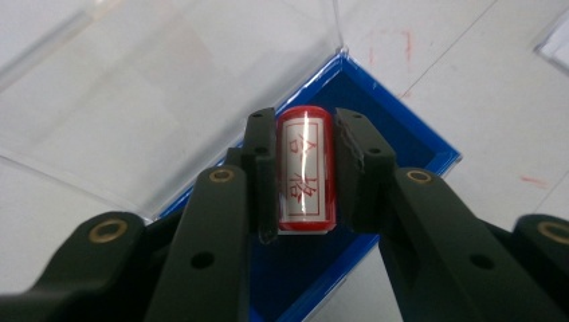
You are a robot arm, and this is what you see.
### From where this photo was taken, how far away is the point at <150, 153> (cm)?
16.7 centimetres

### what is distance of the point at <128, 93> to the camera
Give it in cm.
17.6 centimetres

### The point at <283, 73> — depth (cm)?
17.5 centimetres

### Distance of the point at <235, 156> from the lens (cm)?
9.6 centimetres

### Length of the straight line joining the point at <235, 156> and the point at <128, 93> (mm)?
119 millimetres

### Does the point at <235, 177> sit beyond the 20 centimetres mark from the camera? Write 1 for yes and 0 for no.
0

